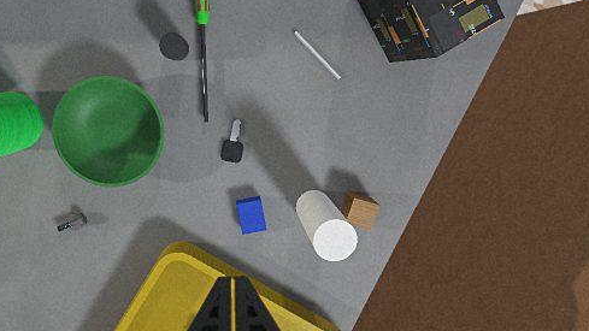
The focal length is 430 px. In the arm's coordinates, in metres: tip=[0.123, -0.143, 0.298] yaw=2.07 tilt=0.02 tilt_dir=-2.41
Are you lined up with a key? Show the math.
Key: pixel (233, 146)
Where the gripper would land: (231, 157)
Gap right in the image ≈ 0.001 m
Gap up in the image ≈ 0.011 m
Image right, in the arm's axes = (cos(yaw), sin(yaw)) = (cos(2.07), sin(2.07)) = (-0.479, 0.878)
Image up, in the arm's axes = (-sin(yaw), cos(yaw)) = (-0.878, -0.479)
Move = gap right * image right + gap up * image up = 0.001 * (-0.479, 0.878) + 0.011 * (-0.878, -0.479) = (-0.010, -0.004) m
New position = tip + move = (0.123, -0.143) + (-0.010, -0.004) = (0.113, -0.147) m
Distance to move = sqrt((-0.010)^2 + (-0.004)^2) = 0.011 m
Lined up (within 0.02 m)? 0.011 < 0.02, so yes
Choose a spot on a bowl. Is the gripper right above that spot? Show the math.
Bowl: pixel (107, 131)
Where the gripper would land: (231, 157)
Gap right in the image ≈ -0.111 m
Gap up in the image ≈ 0.026 m
Image right, in the arm's axes = (cos(yaw), sin(yaw)) = (cos(2.07), sin(2.07)) = (-0.479, 0.878)
Image up, in the arm's axes = (-sin(yaw), cos(yaw)) = (-0.878, -0.479)
Move = gap right * image right + gap up * image up = -0.111 * (-0.479, 0.878) + 0.026 * (-0.878, -0.479) = (0.030, -0.110) m
New position = tip + move = (0.123, -0.143) + (0.030, -0.110) = (0.153, -0.253) m
Distance to move = sqrt(0.030^2 + (-0.110)^2) = 0.114 m
Lined up (within 0.02 m)? 0.114 >= 0.02, so no
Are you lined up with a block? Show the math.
Block: pixel (251, 214)
Where the gripper would land: (231, 157)
Gap right in the image ≈ 0.017 m
Gap up in the image ≈ -0.053 m
Image right, in the arm's axes = (cos(yaw), sin(yaw)) = (cos(2.07), sin(2.07)) = (-0.479, 0.878)
Image up, in the arm's axes = (-sin(yaw), cos(yaw)) = (-0.878, -0.479)
Move = gap right * image right + gap up * image up = 0.017 * (-0.479, 0.878) + (-0.053) * (-0.878, -0.479) = (0.038, 0.040) m
New position = tip + move = (0.123, -0.143) + (0.038, 0.040) = (0.161, -0.103) m
Distance to move = sqrt(0.038^2 + 0.040^2) = 0.055 m
Lined up (within 0.02 m)? 0.055 >= 0.02, so no
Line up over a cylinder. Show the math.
Cylinder: pixel (325, 226)
Where the gripper would land: (231, 157)
Gap right in the image ≈ 0.069 m
Gap up in the image ≈ -0.039 m
Image right, in the arm's axes = (cos(yaw), sin(yaw)) = (cos(2.07), sin(2.07)) = (-0.479, 0.878)
Image up, in the arm's axes = (-sin(yaw), cos(yaw)) = (-0.878, -0.479)
Move = gap right * image right + gap up * image up = 0.069 * (-0.479, 0.878) + (-0.039) * (-0.878, -0.479) = (0.001, 0.079) m
New position = tip + move = (0.123, -0.143) + (0.001, 0.079) = (0.124, -0.064) m
Distance to move = sqrt(0.001^2 + 0.079^2) = 0.079 m
Lined up already (within 0.02 m)? 0.079 >= 0.02, so no
